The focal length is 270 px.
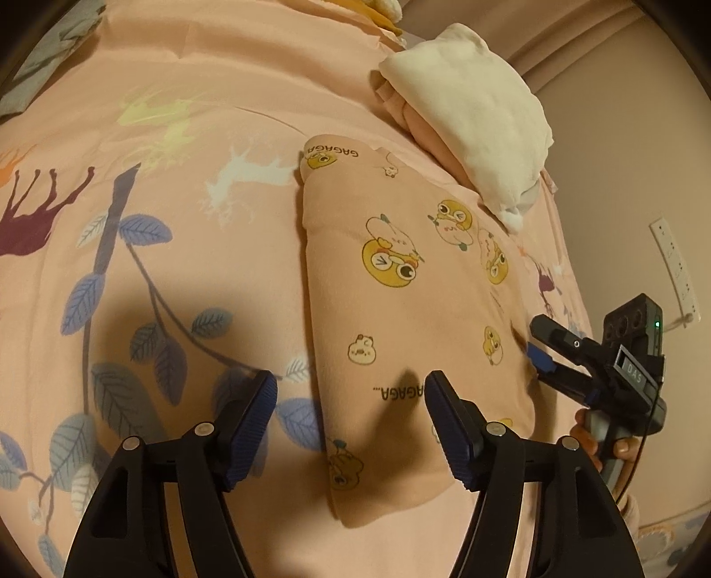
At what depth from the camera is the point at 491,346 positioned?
15.3 centimetres

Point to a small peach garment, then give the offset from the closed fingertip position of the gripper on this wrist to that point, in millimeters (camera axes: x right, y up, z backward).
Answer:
[400, 319], offset (21, 28, 7)

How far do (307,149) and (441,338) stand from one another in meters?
0.14

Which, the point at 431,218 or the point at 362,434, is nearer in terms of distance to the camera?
the point at 362,434

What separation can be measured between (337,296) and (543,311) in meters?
0.32

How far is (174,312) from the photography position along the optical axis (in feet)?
0.31

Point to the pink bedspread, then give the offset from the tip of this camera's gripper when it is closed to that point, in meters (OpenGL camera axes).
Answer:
(187,187), offset (-0.085, 0.095, 0.018)

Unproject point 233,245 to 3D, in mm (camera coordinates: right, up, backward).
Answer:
(-56, 28, -118)

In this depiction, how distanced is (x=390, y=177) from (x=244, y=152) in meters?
0.09

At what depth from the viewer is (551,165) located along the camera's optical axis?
2.502 ft

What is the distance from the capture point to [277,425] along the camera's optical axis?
10.0 cm

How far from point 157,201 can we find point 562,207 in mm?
1128

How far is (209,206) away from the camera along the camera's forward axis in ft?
0.38

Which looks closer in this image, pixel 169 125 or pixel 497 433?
pixel 497 433

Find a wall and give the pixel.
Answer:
[631,168]

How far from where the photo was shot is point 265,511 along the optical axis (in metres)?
0.08

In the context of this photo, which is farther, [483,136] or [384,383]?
[483,136]

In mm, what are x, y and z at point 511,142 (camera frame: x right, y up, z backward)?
(187, 195, -249)

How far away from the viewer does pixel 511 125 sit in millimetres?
241

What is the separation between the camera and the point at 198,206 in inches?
4.47
